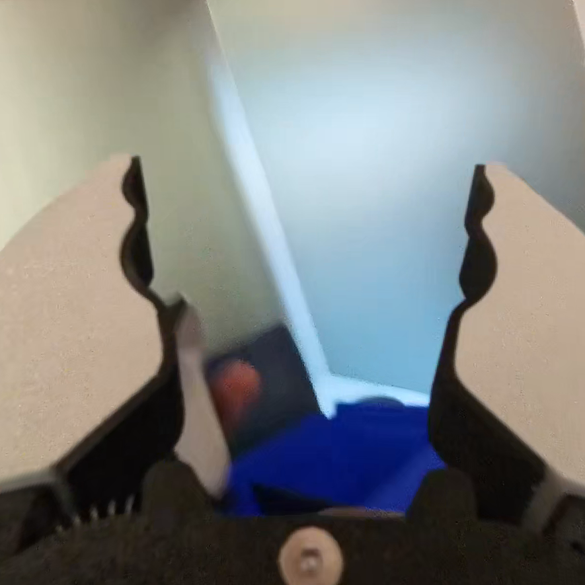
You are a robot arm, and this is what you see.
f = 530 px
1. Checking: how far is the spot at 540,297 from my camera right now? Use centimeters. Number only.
8.2
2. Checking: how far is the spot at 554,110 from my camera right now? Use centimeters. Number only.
65.8
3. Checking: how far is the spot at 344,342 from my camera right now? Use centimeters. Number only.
142.5
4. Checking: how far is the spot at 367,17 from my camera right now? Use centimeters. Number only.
89.4
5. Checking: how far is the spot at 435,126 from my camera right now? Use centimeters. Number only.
85.2
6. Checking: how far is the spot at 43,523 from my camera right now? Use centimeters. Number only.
6.8
